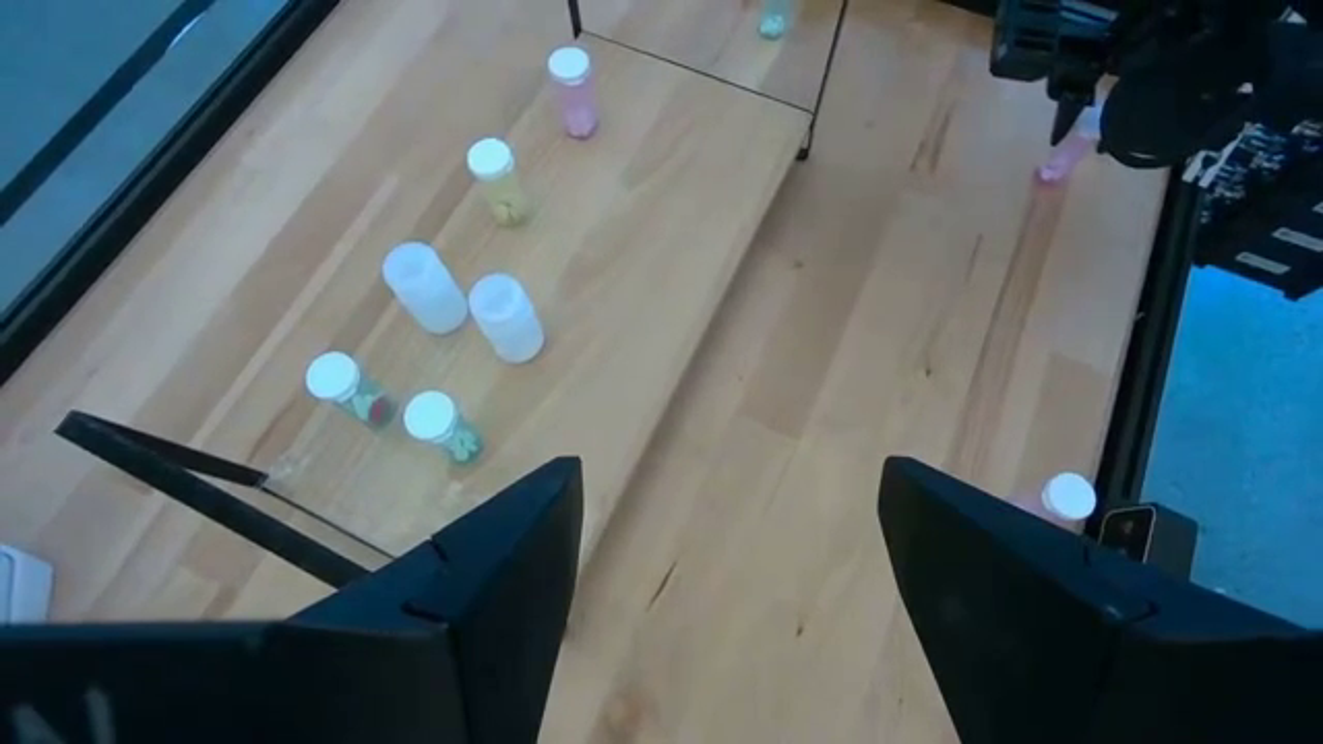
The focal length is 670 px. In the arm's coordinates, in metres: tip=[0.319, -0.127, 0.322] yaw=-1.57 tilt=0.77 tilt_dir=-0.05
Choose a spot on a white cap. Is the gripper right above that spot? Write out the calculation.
White cap: at (333, 379)
Going straight down, the gripper lands at: (657, 625)
Gap right in the image ≈ -0.179 m
Gap up in the image ≈ 0.116 m
Image right, in the arm's axes = (cos(yaw), sin(yaw)) = (cos(-1.57), sin(-1.57)) = (0.001, -1.000)
Image up, in the arm's axes = (-sin(yaw), cos(yaw)) = (1.000, 0.001)
Move = gap right × image right + gap up × image up = -0.179 × (0.001, -1.000) + 0.116 × (1.000, 0.001) = (0.116, 0.179) m
Target = tip + move = (0.319, -0.127) + (0.116, 0.179) = (0.435, 0.052) m
Distance to move = √(0.116² + 0.179²) = 0.213 m
Lined up (within 0.02 m)? 0.213 ≥ 0.02, so no
